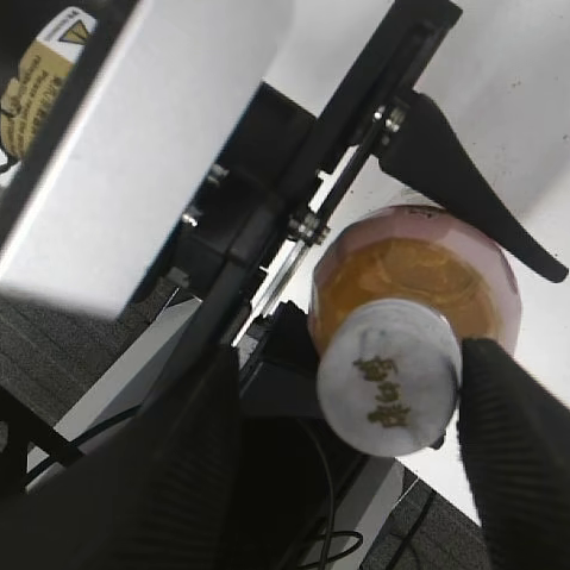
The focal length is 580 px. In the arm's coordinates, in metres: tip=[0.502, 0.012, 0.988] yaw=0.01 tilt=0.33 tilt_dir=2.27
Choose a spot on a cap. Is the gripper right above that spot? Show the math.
Cap: pixel (389, 376)
Going straight down, the gripper lands at: (351, 384)
Gap right in the picture ≈ 0.008 m
Gap up in the picture ≈ 0.002 m
Picture right, in the arm's axes = (cos(yaw), sin(yaw)) = (cos(0.01), sin(0.01)) = (1.000, 0.010)
Picture up, in the arm's axes = (-sin(yaw), cos(yaw)) = (-0.010, 1.000)
Move = gap right * picture right + gap up * picture up = 0.008 * (1.000, 0.010) + 0.002 * (-0.010, 1.000) = (0.008, 0.002) m
New position = tip + move = (0.502, 0.012) + (0.008, 0.002) = (0.510, 0.014) m
Distance to move = sqrt(0.008^2 + 0.002^2) = 0.008 m
Lined up (within 0.02 m)? 0.008 < 0.02, so yes
